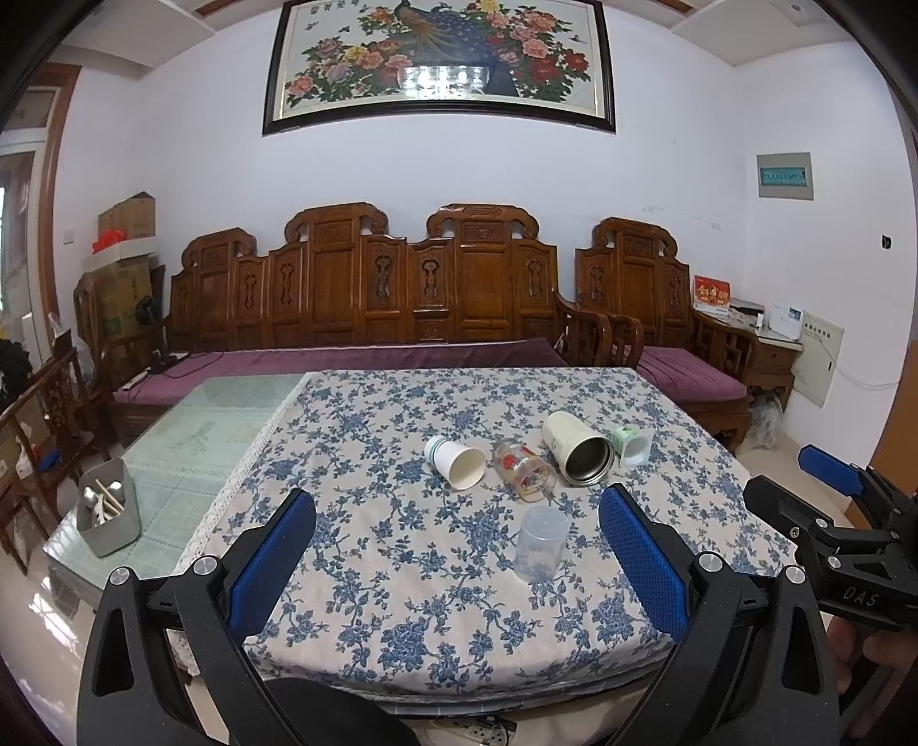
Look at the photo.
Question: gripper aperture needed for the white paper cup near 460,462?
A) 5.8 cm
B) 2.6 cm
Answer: A) 5.8 cm

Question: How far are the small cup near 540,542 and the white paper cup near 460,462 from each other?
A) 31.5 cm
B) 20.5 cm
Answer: B) 20.5 cm

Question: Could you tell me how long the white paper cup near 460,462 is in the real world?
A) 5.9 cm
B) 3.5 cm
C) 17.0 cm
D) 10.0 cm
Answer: D) 10.0 cm

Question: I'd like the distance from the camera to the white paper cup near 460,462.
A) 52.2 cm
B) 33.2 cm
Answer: A) 52.2 cm

